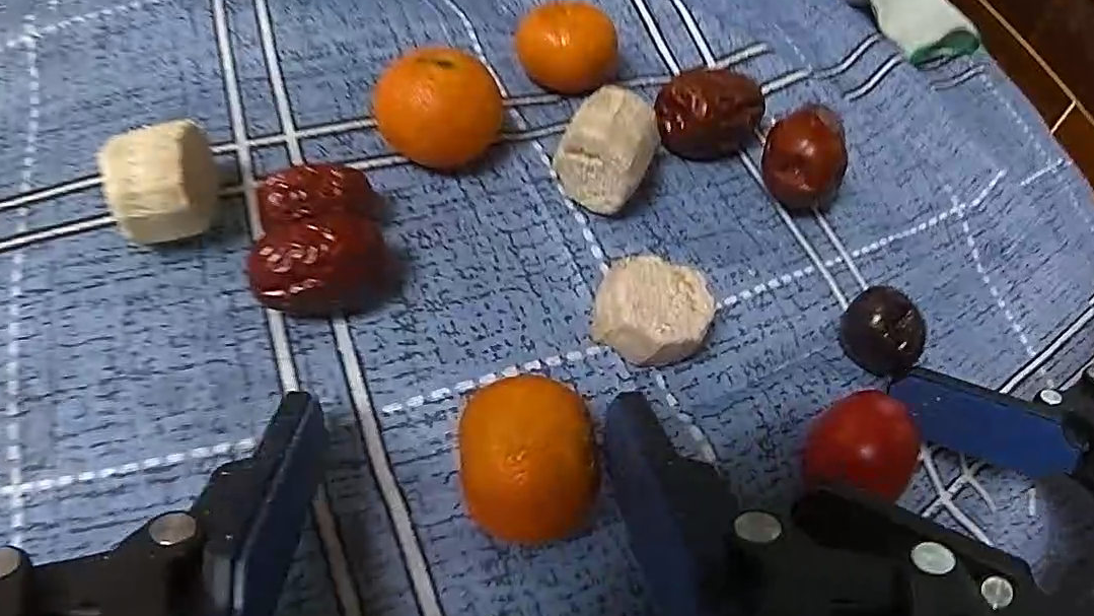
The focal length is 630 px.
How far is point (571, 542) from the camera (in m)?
0.118
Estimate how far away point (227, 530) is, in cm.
7.5
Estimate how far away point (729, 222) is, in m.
0.179
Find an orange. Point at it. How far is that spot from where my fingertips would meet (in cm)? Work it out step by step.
Where the fingertips would meet: pixel (463, 404), depth: about 13.1 cm
Orange: pixel (527, 463), depth: about 10.4 cm
Ahead = object depth - fingertip depth = 10.4 - 13.1 = -2.7 cm
Right of the fingertips: about 1.1 cm
Down from the fingertips: about 0.4 cm
Total distance = sqrt(ahead^2 + right^2 + down^2) = sqrt((-2.7)^2 + 1.1^2 + 0.4^2) = 2.9 cm
